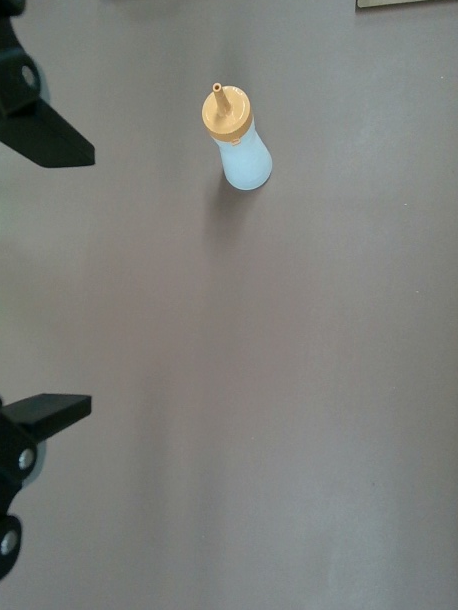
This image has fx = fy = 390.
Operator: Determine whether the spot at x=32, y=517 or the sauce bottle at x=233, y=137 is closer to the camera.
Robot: sauce bottle at x=233, y=137
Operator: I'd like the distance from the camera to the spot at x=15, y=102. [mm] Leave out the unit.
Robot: 103
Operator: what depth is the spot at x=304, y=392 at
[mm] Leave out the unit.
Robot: 539
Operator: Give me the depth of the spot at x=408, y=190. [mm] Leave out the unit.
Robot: 524
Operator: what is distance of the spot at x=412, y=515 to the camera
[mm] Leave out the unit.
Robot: 503
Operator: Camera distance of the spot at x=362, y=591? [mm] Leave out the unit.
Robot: 510
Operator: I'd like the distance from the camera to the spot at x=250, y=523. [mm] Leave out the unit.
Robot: 545
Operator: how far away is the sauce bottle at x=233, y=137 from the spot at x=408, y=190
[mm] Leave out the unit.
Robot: 261
